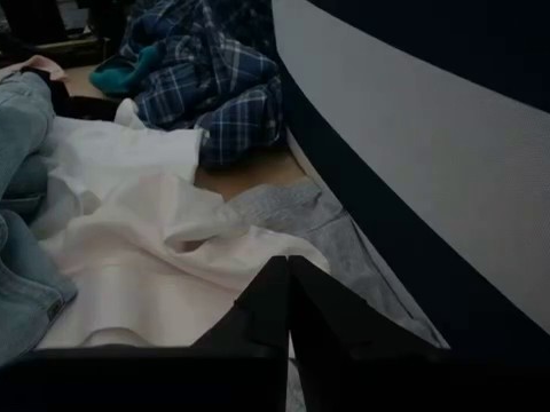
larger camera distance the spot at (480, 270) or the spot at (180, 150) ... The spot at (180, 150).
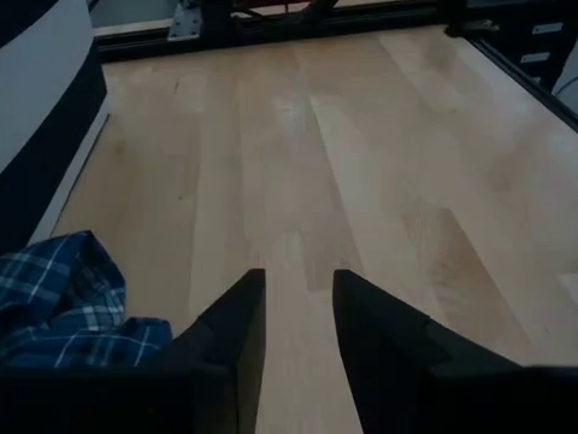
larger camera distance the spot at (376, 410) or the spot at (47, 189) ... The spot at (47, 189).
